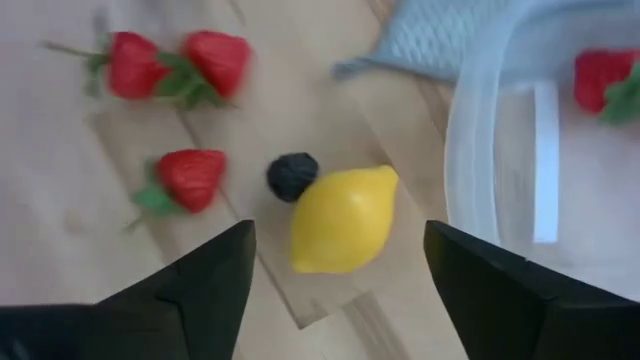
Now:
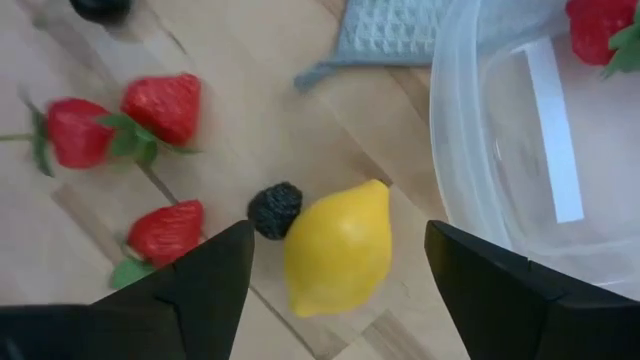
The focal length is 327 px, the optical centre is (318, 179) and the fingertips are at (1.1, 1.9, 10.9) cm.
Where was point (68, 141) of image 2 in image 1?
[124, 68]
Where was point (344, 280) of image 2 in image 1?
[344, 247]
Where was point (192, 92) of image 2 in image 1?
[241, 53]
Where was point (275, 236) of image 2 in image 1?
[288, 198]
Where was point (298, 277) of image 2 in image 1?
[304, 235]
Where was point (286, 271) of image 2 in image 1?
[293, 228]
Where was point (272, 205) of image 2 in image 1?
[292, 168]
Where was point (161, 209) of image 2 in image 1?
[191, 150]
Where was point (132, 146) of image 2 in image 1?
[180, 87]
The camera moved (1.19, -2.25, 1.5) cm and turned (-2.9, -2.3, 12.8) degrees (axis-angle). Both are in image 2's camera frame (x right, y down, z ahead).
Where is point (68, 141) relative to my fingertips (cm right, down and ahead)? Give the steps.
Match in image 1: (124, 68)
Lens distortion: small
Corrected for the turn = (124, 68) rotated by (2.9, 2.3, -12.8) degrees = (117, 97)
Disparity in x = 117 - 68 = 49 px
Pixels from centre = 117 - 318 = -201 px
Depth = (focal length * move right - pixels from centre * move ahead) / disparity = (327 * 1.19 - (-201) * 1.5) / 49 = (389.13 - (-301.5)) / 49 = 690.63 / 49 = 14.1 cm
Right of the camera = (x - centre x) * depth / focal length = (68 - 318) * 14.1 / 327 = -10.8 cm
Down from the camera = (y - centre y) * depth / focal length = (141 - 179) * 14.1 / 327 = -1.6 cm
From the fingertips = (right, down, depth) - fingertips = (-10.8, -1.6, 14.1) - (1.1, 1.9, 10.9) = (-11.9, -3.5, 3.2) cm
Would closing now pinch that exact spot? no
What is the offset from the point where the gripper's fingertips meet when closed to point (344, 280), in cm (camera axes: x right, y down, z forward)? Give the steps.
Match in image 1: (344, 247)
Lens distortion: small
Corrected for the turn = (344, 247) rotated by (2.9, 2.3, -12.8) degrees = (369, 221)
Disparity in y = 221 - 280 = -59 px
Pixels from centre = 221 - 179 = 42 px
Depth = (focal length * move down - pixels from centre * move ahead) / disparity = (327 * (-2.25) - 42 * 1.5) / (-59) = (-735.75 - 63) / (-59) = -798.75 / (-59) = 13.5 cm
Right of the camera = (x - centre x) * depth / focal length = (344 - 318) * 13.5 / 327 = 1.1 cm
Down from the camera = (y - centre y) * depth / focal length = (280 - 179) * 13.5 / 327 = 4.2 cm
From the fingertips = (right, down, depth) - fingertips = (1.1, 4.2, 13.5) - (1.1, 1.9, 10.9) = (0.0, 2.3, 2.6) cm
Would closing now pinch that exact spot? no
